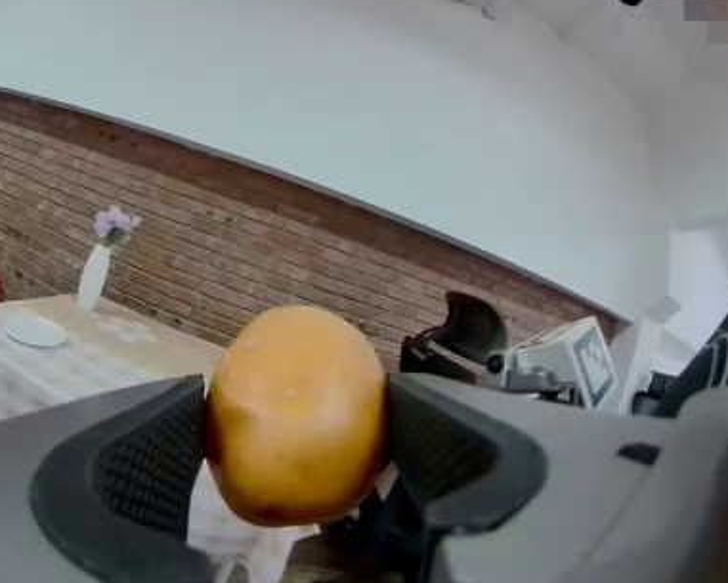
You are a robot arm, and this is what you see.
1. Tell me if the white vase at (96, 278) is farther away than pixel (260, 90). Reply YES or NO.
NO
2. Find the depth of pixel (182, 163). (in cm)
95.8 cm
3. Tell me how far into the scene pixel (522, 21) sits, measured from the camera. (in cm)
128.8 cm
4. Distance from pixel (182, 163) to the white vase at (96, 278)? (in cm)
60.3 cm
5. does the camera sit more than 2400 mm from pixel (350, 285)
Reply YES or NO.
NO
